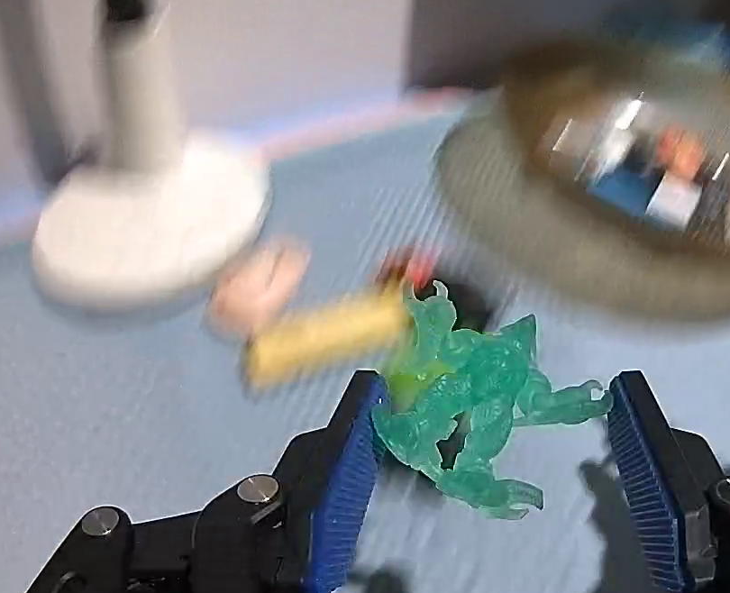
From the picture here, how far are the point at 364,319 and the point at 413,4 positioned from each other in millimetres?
298

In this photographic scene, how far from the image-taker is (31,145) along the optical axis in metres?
0.358

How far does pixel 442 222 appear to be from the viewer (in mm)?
333

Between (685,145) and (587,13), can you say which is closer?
(685,145)

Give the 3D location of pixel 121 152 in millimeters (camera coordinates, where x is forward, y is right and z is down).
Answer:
(329, -164, -87)

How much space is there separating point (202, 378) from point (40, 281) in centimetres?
13.8

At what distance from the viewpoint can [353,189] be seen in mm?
356

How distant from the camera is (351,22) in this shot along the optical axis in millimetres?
409

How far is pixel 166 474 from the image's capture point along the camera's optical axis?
21.8cm

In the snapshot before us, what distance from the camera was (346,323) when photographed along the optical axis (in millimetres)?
262

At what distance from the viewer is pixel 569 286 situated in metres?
0.293

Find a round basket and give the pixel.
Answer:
(618,199)

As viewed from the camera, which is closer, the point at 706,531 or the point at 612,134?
the point at 706,531

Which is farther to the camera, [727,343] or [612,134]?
[612,134]

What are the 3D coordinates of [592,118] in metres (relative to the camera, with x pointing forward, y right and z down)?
(0.407, 0.183, -0.146)

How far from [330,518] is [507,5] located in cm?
49.8

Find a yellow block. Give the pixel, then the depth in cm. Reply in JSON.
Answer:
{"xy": [325, 334], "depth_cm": 25.9}

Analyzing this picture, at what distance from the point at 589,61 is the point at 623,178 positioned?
141 mm

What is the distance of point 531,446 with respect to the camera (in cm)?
22.5
